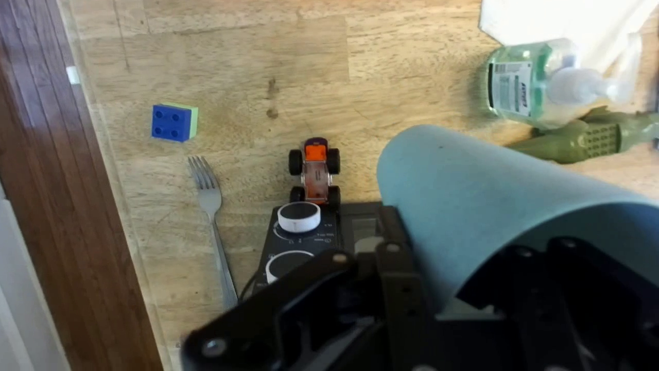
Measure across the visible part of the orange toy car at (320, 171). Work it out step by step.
Actual size ≈ 5.2 cm
Edges: (289, 171), (339, 171)
Apparent size = 339 − 289 = 50 px
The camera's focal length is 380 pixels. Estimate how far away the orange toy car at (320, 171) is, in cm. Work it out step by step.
Depth = focal length × actual size ÷ apparent size = 380 × 5.2 ÷ 50 = 39.5 cm
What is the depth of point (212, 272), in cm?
46.8
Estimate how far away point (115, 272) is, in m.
1.490
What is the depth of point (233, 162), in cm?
42.4
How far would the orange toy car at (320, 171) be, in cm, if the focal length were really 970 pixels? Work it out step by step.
Depth = focal length × actual size ÷ apparent size = 970 × 5.2 ÷ 50 = 100.9 cm
